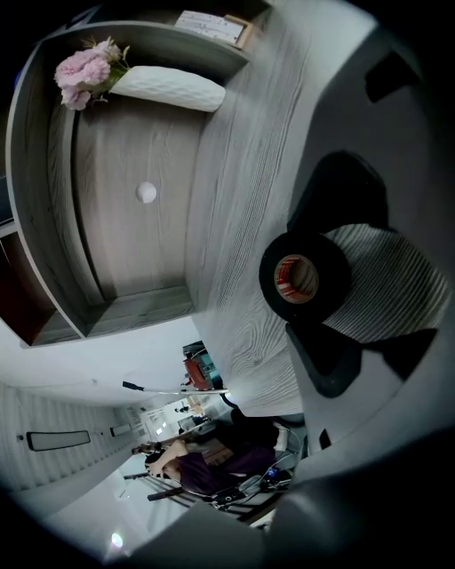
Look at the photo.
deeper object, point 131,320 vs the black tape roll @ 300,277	Point 131,320
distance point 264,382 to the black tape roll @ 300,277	0.183 meters
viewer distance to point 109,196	0.216 meters
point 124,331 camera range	0.305 meters
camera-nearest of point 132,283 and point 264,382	Point 264,382
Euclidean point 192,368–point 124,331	0.848 meters
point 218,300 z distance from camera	0.269 meters
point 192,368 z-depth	0.940 meters
